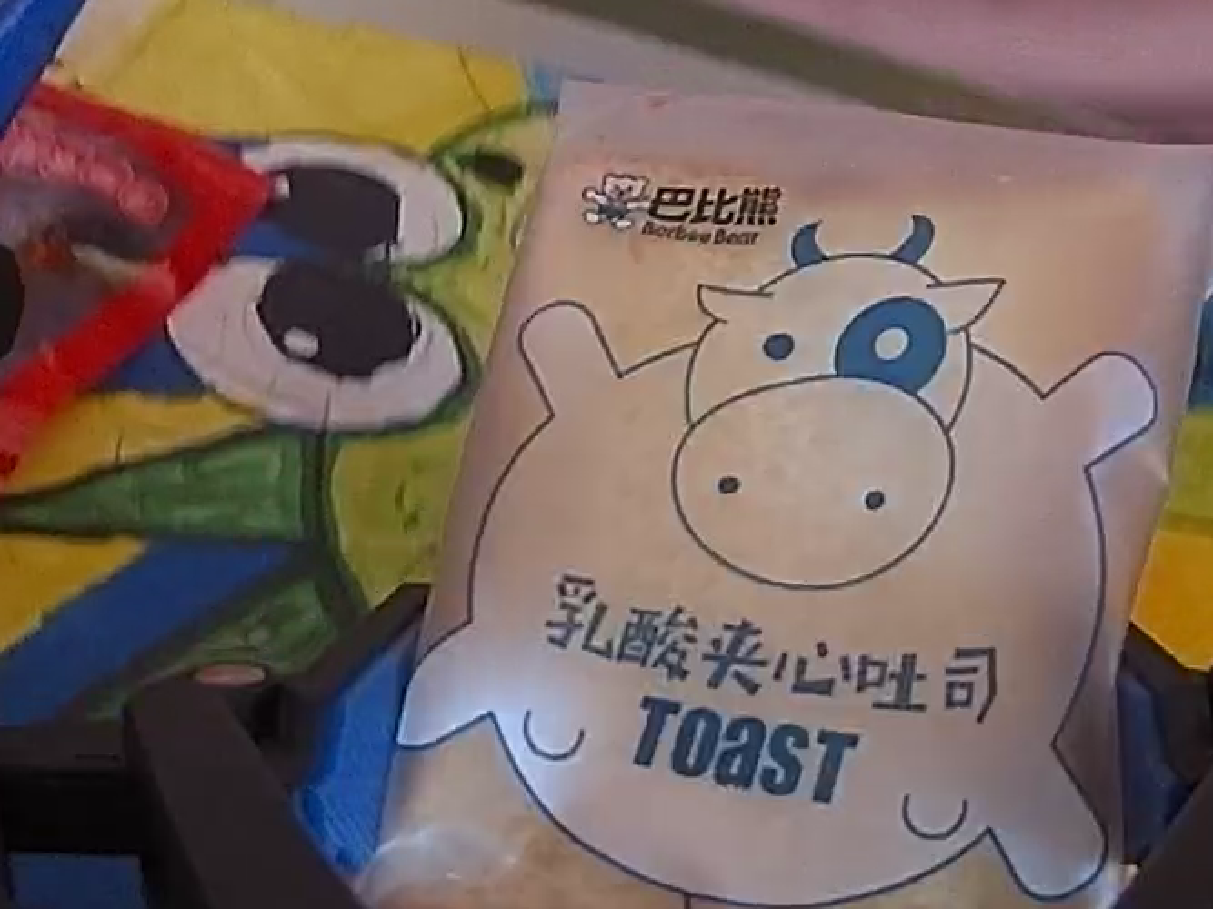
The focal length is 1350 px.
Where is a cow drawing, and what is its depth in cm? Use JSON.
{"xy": [773, 519], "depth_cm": 11.9}
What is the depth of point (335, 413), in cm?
21.8
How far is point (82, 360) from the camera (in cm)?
20.1
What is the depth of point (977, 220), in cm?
13.4
